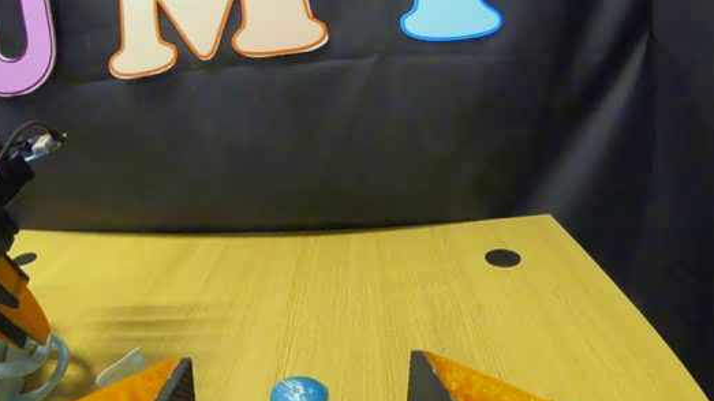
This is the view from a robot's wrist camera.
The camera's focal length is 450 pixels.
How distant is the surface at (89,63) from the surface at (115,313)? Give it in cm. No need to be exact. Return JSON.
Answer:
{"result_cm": 47}
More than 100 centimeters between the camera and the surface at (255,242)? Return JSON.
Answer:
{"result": false}
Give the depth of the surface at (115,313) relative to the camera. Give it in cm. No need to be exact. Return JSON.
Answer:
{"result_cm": 52}
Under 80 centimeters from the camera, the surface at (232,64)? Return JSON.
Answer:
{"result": true}
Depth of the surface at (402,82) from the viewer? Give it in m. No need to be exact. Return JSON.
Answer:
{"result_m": 0.67}
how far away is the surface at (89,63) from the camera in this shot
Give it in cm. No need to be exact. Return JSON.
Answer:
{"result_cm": 60}
